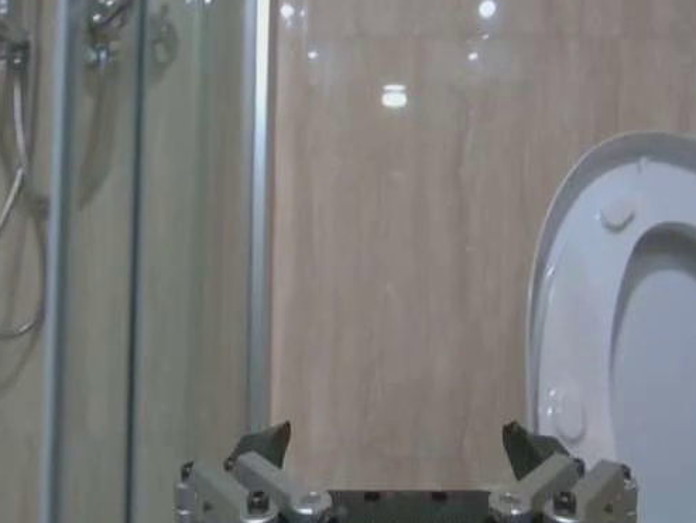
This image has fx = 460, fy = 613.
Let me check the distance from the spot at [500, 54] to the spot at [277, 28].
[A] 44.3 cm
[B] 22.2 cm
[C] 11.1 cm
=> A
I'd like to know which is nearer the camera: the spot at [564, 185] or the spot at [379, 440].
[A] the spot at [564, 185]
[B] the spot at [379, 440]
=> A
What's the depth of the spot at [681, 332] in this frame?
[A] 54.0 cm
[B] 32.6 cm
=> A
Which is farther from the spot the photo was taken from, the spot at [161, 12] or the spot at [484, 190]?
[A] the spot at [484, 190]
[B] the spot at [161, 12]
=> A
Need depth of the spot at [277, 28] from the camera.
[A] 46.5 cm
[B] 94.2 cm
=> B
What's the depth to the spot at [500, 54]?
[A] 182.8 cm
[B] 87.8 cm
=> B
